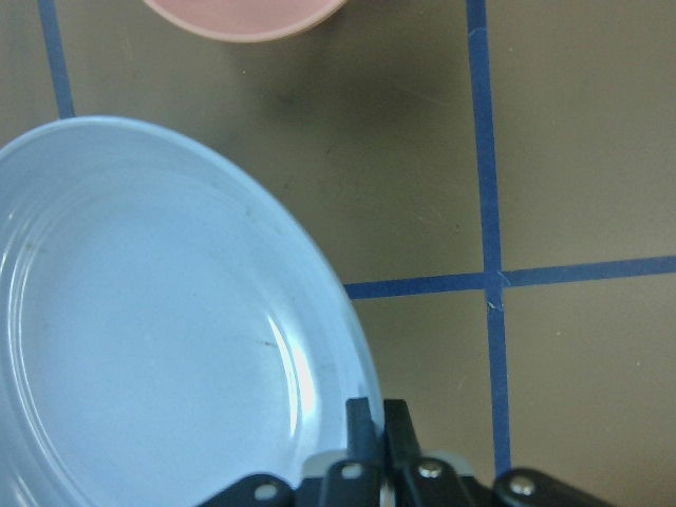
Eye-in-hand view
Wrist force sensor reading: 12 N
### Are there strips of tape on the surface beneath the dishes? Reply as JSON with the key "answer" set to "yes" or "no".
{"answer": "yes"}

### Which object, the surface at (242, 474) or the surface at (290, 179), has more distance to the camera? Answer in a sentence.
The surface at (290, 179) is more distant.

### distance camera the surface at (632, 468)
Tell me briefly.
Estimated at 0.295 m.

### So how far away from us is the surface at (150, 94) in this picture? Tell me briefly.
0.281 m or so.

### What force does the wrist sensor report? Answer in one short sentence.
The wrist force sensor reads 12 N.

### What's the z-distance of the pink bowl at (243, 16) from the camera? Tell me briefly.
Roughly 0.245 m.

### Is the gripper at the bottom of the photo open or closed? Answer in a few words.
Closed on the rim

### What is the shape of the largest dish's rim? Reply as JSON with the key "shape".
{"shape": "round"}

